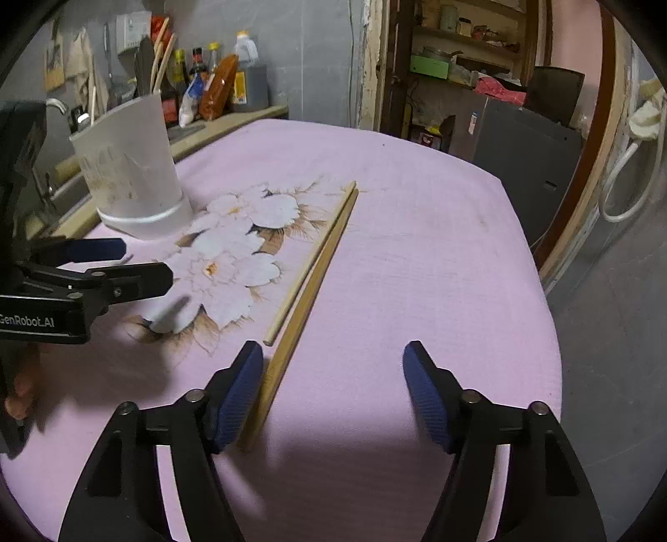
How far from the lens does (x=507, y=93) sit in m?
0.91

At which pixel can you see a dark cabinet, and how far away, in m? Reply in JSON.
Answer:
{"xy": [525, 154], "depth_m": 0.700}

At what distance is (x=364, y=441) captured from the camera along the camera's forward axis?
10.0 cm

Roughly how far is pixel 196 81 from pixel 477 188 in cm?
72.7

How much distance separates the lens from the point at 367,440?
0.328 feet

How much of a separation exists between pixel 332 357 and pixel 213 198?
20.7 cm

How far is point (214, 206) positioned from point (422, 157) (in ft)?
0.93

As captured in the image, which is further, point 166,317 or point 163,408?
point 166,317

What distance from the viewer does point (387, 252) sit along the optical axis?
18.6cm

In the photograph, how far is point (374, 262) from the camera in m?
0.18

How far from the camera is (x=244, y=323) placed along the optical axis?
14.5cm

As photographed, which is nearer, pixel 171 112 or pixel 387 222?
pixel 387 222

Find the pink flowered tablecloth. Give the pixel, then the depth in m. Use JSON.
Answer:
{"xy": [417, 259], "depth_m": 0.181}

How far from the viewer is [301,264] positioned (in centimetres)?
17.8

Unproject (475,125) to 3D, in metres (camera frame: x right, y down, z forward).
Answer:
(0.575, -0.607, 0.763)

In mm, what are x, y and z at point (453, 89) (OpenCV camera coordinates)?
(841, -1299, 1255)

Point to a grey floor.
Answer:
(605, 334)

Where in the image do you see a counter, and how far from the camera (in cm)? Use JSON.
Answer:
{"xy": [234, 121], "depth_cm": 49.3}

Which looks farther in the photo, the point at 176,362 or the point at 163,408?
the point at 176,362

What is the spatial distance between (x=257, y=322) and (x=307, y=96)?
26.68 inches

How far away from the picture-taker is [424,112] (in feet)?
4.81
